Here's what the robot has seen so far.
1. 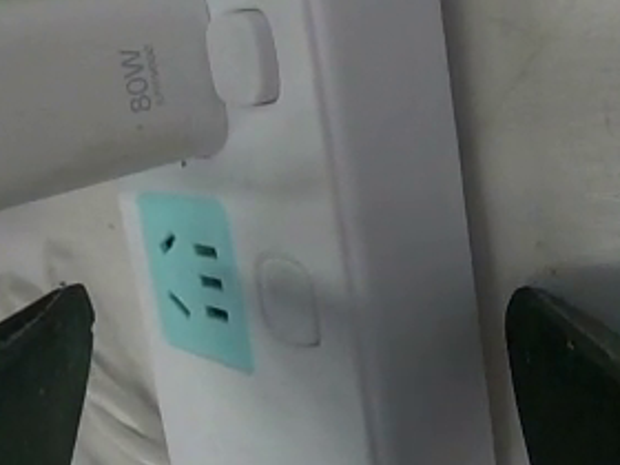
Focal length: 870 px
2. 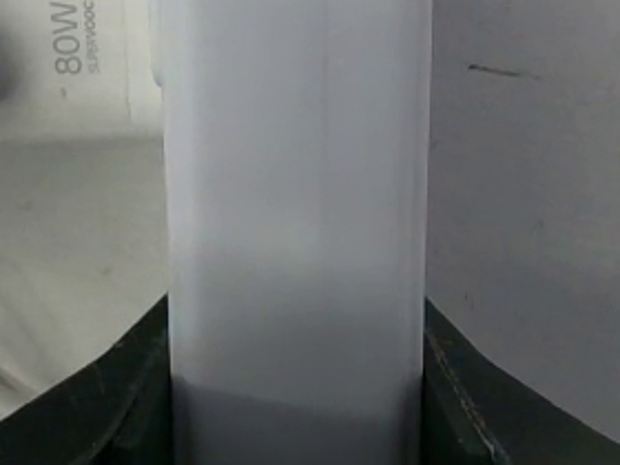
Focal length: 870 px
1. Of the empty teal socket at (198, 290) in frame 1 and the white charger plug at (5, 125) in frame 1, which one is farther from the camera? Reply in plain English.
That's the empty teal socket.
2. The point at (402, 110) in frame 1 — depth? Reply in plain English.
The depth is 5.4 in.
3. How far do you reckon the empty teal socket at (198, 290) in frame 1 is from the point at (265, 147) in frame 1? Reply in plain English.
My estimate is 1.6 in.
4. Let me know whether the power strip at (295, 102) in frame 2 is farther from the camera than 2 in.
Yep
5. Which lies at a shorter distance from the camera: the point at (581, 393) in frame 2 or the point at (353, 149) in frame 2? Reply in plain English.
Looks like the point at (353, 149) in frame 2.
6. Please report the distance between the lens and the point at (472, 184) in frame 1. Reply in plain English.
6.1 in.
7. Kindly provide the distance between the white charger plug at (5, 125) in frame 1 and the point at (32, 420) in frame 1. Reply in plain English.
My estimate is 1.7 in.
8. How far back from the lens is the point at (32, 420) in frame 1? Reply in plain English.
Roughly 4.6 in.
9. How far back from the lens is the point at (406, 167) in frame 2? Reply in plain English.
Roughly 3.8 in from the viewpoint.
